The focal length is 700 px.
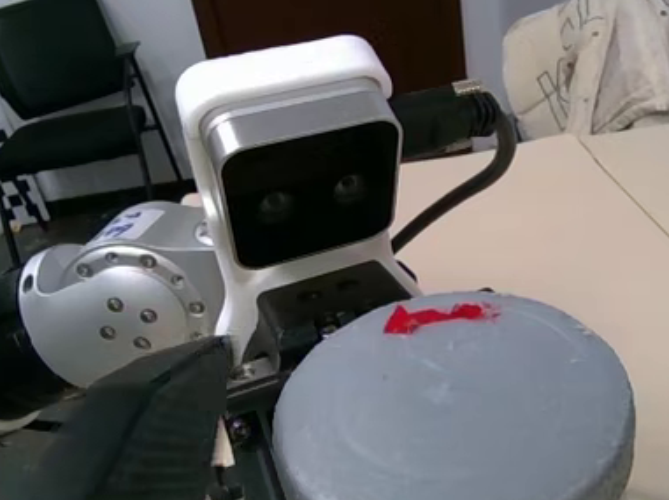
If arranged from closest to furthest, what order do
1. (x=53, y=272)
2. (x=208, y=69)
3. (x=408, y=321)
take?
(x=408, y=321), (x=208, y=69), (x=53, y=272)

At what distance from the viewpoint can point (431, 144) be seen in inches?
7.13

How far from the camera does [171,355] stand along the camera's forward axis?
0.09 meters

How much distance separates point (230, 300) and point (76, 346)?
3.41 inches

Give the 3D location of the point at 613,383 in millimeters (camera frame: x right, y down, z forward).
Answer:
(39, 18, 92)

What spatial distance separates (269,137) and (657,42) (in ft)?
3.94

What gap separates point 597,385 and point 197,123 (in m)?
0.10

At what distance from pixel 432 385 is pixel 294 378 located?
0.02 metres

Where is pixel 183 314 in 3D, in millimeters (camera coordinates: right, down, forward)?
(-52, 23, 250)

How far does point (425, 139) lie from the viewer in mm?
179

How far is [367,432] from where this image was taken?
3.65 inches

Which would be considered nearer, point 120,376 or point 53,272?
point 120,376

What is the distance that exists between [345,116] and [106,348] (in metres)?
0.14

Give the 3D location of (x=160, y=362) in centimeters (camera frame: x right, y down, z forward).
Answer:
(-2.1, 1.4, 8.7)

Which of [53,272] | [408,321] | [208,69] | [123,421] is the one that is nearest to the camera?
[123,421]

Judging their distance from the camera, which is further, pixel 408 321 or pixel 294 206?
pixel 294 206

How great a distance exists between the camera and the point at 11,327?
257mm

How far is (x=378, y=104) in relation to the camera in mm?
156

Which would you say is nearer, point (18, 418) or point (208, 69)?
point (208, 69)

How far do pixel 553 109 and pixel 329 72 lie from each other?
1353mm

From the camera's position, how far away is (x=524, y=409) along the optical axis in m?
0.09

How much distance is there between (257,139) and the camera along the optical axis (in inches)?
5.84

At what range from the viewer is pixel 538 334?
4.00 inches
